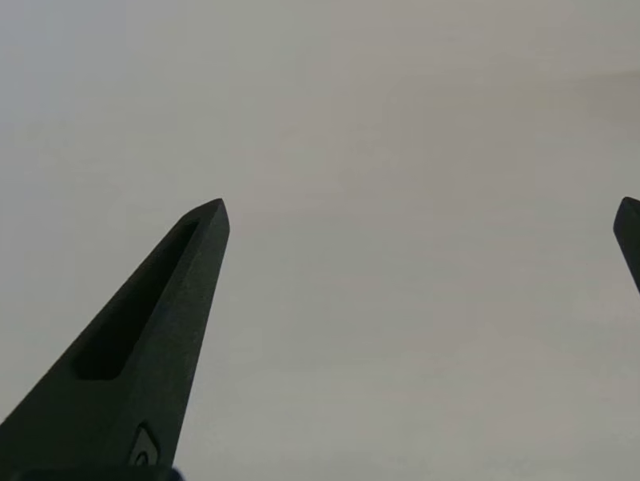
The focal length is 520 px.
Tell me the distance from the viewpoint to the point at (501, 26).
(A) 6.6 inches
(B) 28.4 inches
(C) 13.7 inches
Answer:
C
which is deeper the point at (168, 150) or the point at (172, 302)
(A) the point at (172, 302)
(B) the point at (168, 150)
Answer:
B
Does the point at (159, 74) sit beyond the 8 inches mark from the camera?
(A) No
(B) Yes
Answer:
B
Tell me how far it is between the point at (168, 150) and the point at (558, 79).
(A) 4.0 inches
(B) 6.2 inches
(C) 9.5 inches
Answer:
C
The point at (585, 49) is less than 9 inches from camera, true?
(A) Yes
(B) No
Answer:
B
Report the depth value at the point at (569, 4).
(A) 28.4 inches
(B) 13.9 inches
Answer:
B
